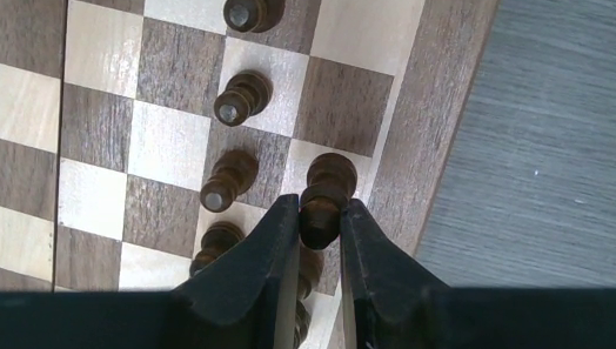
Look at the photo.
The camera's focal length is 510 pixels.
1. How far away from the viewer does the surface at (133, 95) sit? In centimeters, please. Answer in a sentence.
The z-distance from the camera to the surface at (133, 95) is 18.8cm.
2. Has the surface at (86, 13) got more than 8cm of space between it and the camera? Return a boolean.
true
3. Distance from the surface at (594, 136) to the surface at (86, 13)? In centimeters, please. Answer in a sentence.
The direct distance between the surface at (86, 13) and the surface at (594, 136) works out to 19.4cm.
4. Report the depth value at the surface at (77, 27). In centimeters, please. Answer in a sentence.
The estimated depth of the surface at (77, 27) from the camera is 18.2cm.
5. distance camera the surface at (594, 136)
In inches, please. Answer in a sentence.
The surface at (594, 136) lies at roughly 7.5in from the camera.
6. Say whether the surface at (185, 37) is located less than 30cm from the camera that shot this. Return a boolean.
true
